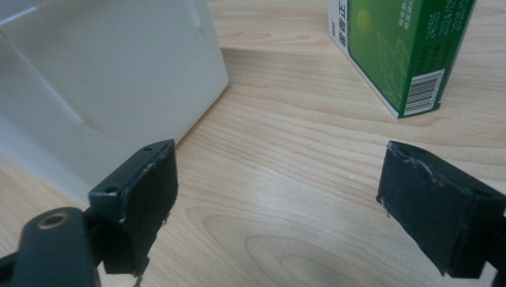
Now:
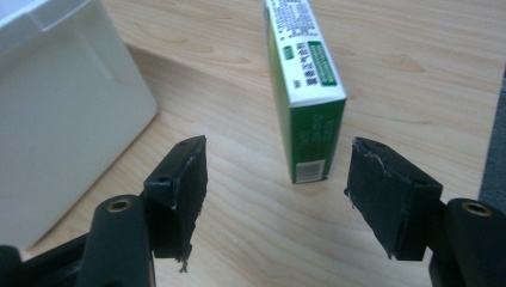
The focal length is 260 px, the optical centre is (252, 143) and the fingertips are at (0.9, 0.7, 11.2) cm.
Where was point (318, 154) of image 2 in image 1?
[439, 59]
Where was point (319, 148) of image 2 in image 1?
[443, 46]
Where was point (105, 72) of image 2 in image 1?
[194, 17]
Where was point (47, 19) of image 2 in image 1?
out of view
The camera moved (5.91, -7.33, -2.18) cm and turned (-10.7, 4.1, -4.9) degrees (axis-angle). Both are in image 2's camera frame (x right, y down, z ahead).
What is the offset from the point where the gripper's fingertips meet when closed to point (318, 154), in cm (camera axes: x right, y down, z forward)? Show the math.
Match in image 1: (439, 59)
Lens distortion: small
Corrected for the turn = (439, 59) rotated by (10.7, -4.1, 4.9) degrees = (433, 24)
Disparity in y = 24 − 154 = -130 px
Pixels from centre = 24 − 143 = -119 px
Depth = (focal length × move down − pixels from centre × move ahead) ÷ disparity = (260 × (-7.33) − (-119) × (-2.18)) ÷ (-130) = (-1905.8 − 259.42) ÷ (-130) = -2165.22 ÷ (-130) = 16.7 cm
Right of the camera = (x − centre x) × depth ÷ focal length = (318 − 252) × 16.7 ÷ 260 = 4.2 cm
Down from the camera = (y − centre y) × depth ÷ focal length = (154 − 143) × 16.7 ÷ 260 = 0.7 cm
Offset = (right, down, depth) − fingertips = (4.2, 0.7, 16.7) − (0.9, 0.7, 11.2) = (3.3, 0.0, 5.5) cm
Between the fingers? no
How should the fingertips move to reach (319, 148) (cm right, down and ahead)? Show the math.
Match in image 1: (443, 46)
Lens distortion: small
Corrected for the turn = (443, 46) rotated by (10.7, -4.1, 4.9) degrees = (440, 10)
Disparity in y = 10 − 148 = -138 px
Pixels from centre = 10 − 143 = -133 px
Depth = (focal length × move down − pixels from centre × move ahead) ÷ disparity = (260 × (-7.33) − (-133) × (-2.18)) ÷ (-138) = (-1905.8 − 289.94) ÷ (-138) = -2195.74 ÷ (-138) = 15.9 cm
Right of the camera = (x − centre x) × depth ÷ focal length = (319 − 252) × 15.9 ÷ 260 = 4.1 cm
Down from the camera = (y − centre y) × depth ÷ focal length = (148 − 143) × 15.9 ÷ 260 = 0.3 cm
Offset = (right, down, depth) − fingertips = (4.1, 0.3, 15.9) − (0.9, 0.7, 11.2) = (3.2, -0.4, 4.7) cm
Between the fingers? no
